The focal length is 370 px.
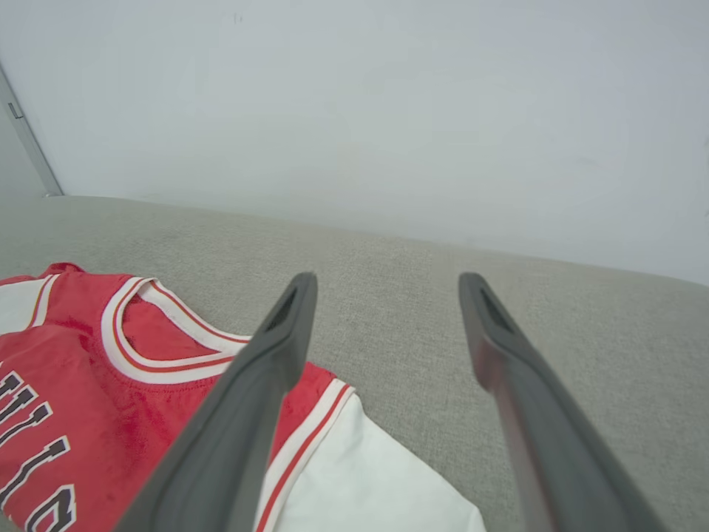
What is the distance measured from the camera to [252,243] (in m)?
0.456

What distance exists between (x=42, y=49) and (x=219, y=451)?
1.063 meters

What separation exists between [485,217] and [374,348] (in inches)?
16.03

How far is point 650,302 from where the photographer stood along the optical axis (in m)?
0.345

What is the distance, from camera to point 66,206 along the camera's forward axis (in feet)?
1.991

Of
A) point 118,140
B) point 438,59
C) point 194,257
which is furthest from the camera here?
point 118,140

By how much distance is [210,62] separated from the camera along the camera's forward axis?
0.643 meters

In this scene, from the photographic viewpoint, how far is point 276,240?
0.463 metres

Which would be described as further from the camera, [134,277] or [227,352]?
[134,277]

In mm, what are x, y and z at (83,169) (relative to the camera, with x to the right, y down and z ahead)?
(-672, -239, 920)

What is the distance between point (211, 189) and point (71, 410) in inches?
25.12

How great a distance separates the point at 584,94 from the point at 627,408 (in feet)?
1.389

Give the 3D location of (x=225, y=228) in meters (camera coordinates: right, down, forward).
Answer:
(-0.174, -0.052, 0.503)

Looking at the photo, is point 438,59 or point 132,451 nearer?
point 132,451

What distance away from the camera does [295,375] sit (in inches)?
3.51

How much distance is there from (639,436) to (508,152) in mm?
433

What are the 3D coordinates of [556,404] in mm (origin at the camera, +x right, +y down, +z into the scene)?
(38, 26, 65)

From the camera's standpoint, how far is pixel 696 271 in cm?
52.5

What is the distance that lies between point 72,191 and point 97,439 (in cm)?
101.8

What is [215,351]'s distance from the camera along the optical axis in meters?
0.290

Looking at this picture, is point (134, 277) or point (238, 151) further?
point (238, 151)

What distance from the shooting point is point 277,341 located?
0.086 meters

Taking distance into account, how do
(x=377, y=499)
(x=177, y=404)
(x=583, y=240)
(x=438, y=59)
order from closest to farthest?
1. (x=377, y=499)
2. (x=177, y=404)
3. (x=438, y=59)
4. (x=583, y=240)
